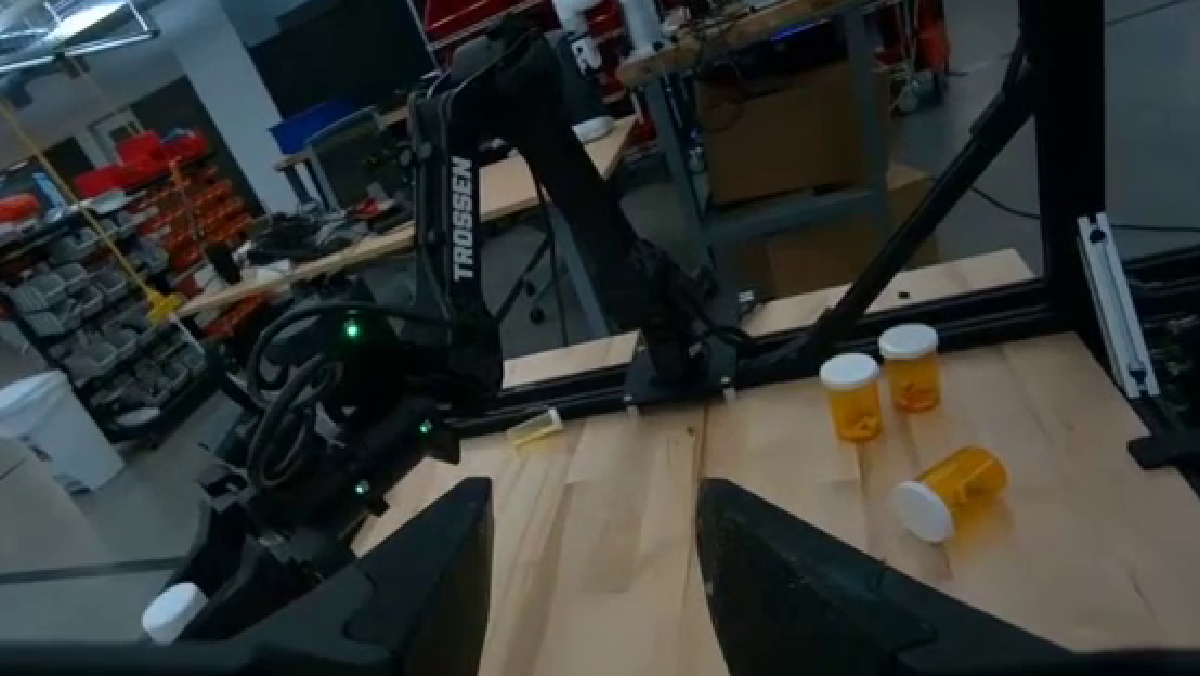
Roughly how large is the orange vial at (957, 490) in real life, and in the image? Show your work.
Real size: about 8.2 cm
Endpoints: (904, 522), (1001, 465)
Size in the image = sqrt((1001 - 904)^2 + (522 - 465)^2) = 113 px
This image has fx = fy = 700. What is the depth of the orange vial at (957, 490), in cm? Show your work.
Distance = focal length * real size / size in the image = 700 * 8.2 / 113 = 50.8 cm
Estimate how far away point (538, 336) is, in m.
3.090
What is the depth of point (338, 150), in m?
3.382
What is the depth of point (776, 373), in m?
0.732
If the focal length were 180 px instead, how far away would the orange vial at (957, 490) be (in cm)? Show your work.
Distance = focal length * real size / size in the image = 180 * 8.2 / 113 = 13.1 cm
